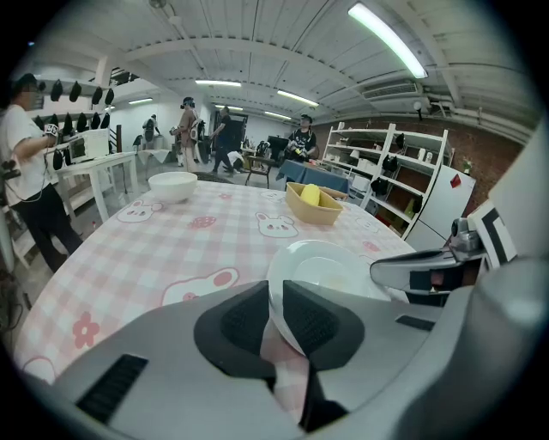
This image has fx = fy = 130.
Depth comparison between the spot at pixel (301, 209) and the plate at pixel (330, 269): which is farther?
the spot at pixel (301, 209)
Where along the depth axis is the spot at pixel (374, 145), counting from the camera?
2377 millimetres
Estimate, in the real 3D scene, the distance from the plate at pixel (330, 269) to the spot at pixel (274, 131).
6674 millimetres
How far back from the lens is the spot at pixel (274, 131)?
5408 millimetres
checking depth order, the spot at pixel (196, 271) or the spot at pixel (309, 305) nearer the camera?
the spot at pixel (309, 305)
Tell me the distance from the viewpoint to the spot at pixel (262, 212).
282 millimetres
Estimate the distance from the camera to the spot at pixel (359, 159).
2749 millimetres
